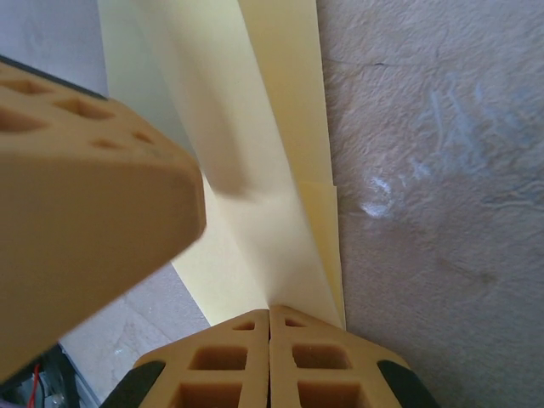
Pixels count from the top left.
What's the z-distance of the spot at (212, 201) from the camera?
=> 97 millimeters
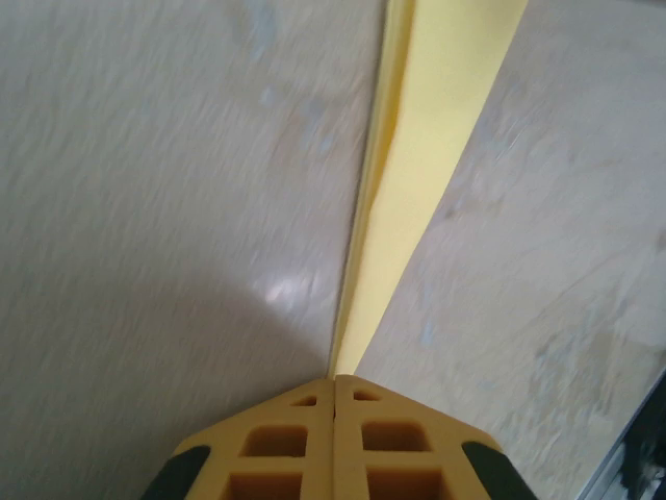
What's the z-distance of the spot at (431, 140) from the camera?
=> 98 millimeters
